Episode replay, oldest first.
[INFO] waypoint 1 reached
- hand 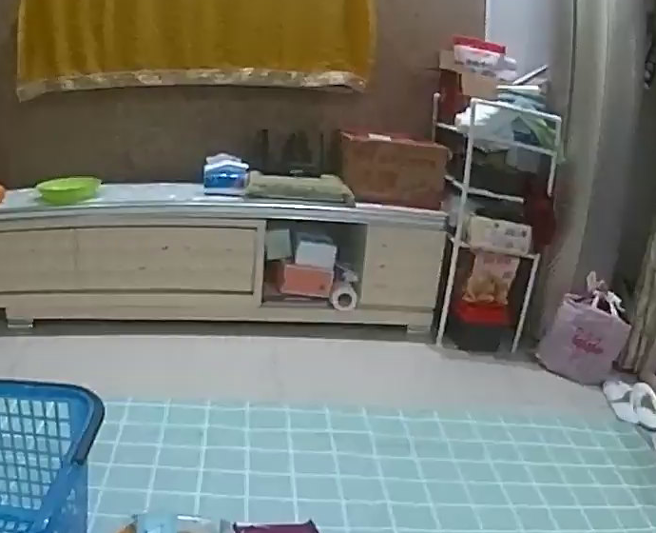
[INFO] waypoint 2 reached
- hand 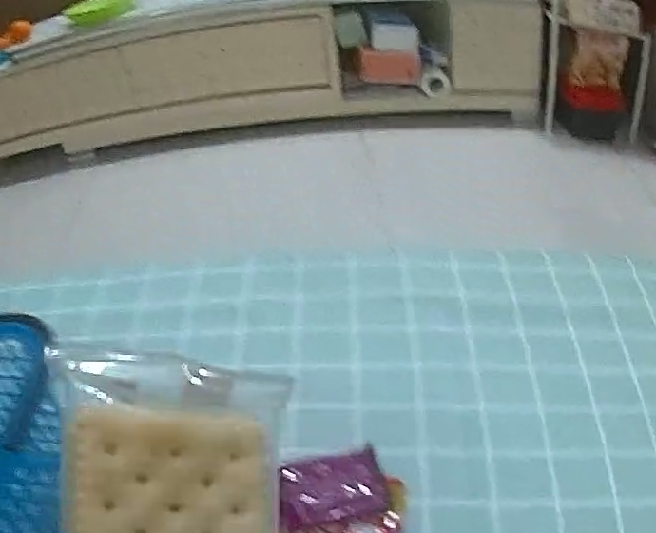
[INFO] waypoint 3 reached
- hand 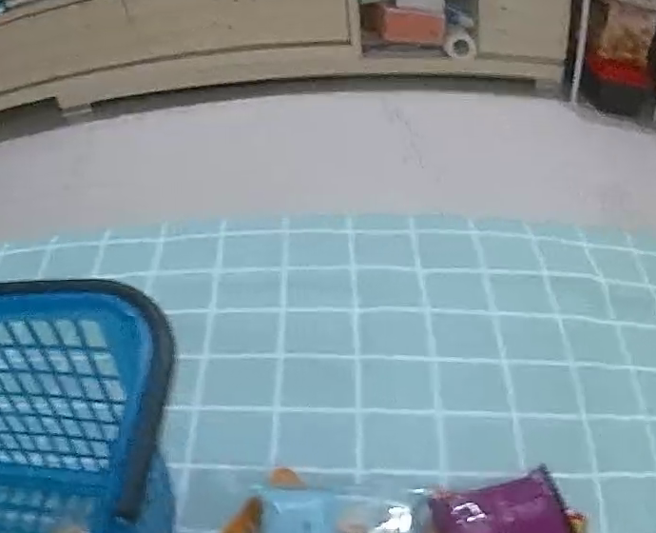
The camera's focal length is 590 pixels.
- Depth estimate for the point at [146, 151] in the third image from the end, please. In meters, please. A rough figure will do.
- 1.9m
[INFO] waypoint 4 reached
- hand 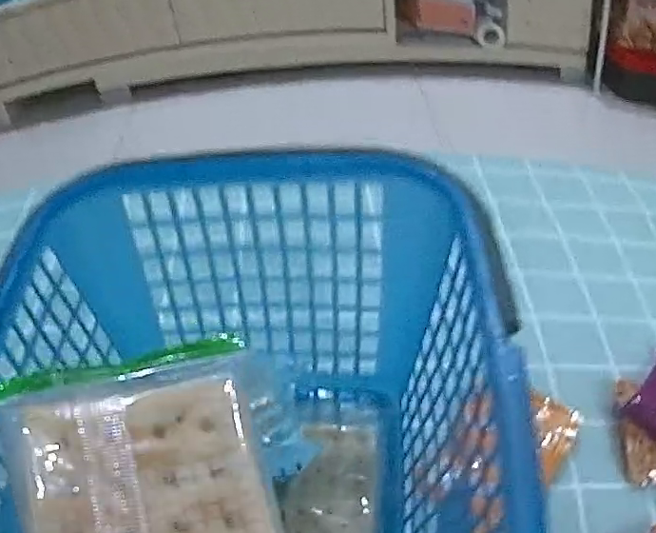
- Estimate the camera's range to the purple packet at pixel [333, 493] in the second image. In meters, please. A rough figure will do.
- 0.3m
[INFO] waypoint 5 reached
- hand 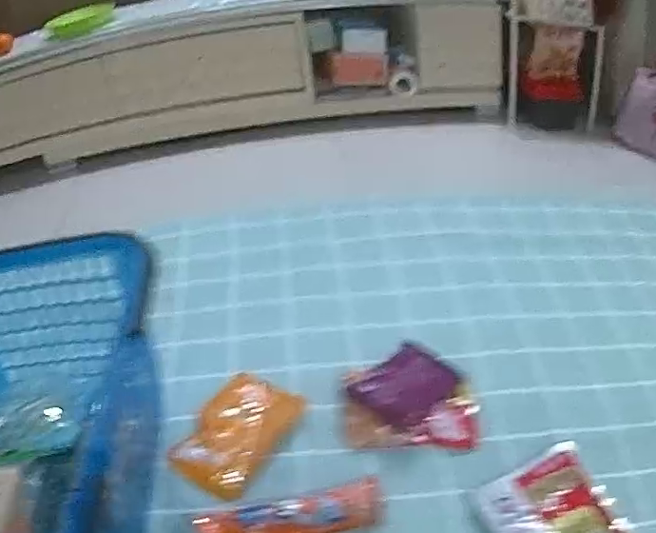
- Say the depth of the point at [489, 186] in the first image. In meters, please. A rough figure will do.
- 1.7m
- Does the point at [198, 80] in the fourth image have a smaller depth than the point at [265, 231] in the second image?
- No
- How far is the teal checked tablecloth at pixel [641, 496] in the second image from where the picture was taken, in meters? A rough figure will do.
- 0.3m
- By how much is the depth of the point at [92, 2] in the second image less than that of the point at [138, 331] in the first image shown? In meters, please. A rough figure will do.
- 0.3m
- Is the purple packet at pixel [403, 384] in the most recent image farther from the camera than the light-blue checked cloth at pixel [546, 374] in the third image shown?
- Yes
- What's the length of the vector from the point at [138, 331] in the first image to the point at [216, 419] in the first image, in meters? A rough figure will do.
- 1.2m
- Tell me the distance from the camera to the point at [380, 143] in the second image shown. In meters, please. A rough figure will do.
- 1.5m
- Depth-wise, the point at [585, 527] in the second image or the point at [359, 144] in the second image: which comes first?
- The point at [585, 527] in the second image
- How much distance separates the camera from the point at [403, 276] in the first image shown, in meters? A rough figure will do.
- 1.8m
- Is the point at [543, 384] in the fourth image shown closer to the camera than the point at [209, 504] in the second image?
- No
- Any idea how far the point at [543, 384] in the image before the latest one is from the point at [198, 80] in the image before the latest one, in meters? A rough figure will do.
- 1.4m
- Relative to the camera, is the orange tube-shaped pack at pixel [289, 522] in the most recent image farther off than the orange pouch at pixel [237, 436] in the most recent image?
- No
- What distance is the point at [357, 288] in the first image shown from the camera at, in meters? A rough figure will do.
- 1.8m
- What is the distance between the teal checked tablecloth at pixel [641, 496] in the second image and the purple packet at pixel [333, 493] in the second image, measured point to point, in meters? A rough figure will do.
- 0.2m
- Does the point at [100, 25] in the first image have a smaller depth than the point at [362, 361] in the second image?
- No
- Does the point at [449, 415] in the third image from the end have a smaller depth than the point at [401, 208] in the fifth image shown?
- Yes
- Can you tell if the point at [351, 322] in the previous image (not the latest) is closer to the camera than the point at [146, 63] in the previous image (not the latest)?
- Yes
